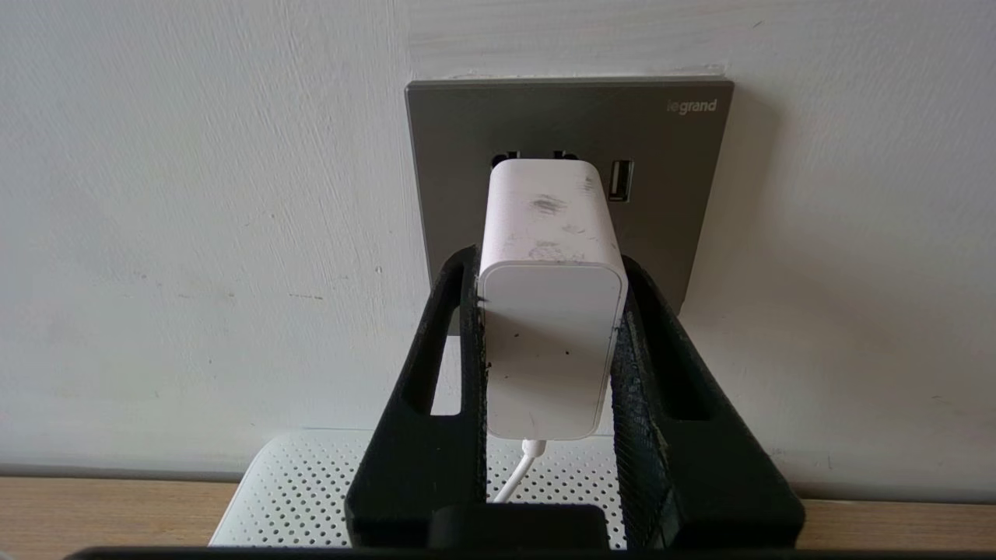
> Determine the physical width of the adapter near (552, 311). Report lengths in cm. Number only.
2.9
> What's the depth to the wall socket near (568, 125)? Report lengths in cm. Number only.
12.9
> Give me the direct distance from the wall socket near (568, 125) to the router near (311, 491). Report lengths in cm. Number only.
17.1
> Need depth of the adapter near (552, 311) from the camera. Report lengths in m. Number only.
0.104
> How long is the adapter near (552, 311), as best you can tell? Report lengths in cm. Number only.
7.1
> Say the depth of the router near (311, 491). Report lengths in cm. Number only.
20.2
